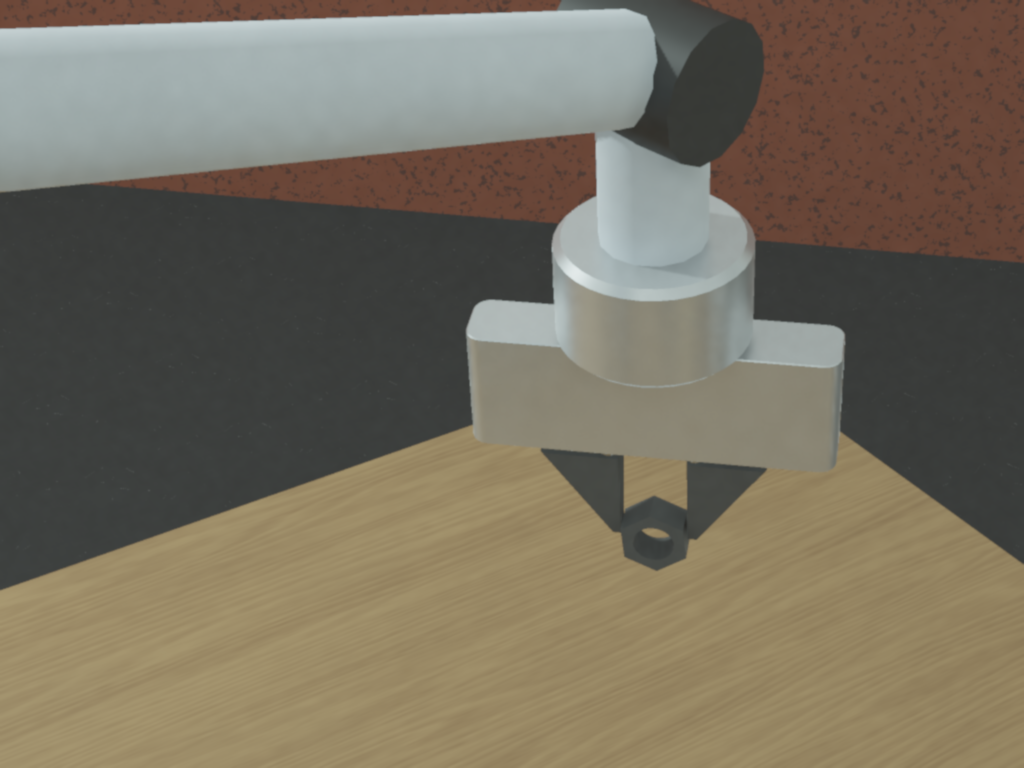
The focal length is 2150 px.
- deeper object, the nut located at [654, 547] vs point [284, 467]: point [284, 467]
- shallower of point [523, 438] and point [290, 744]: point [523, 438]
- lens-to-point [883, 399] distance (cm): 264.9
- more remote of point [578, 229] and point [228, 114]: point [578, 229]
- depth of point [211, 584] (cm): 123.1
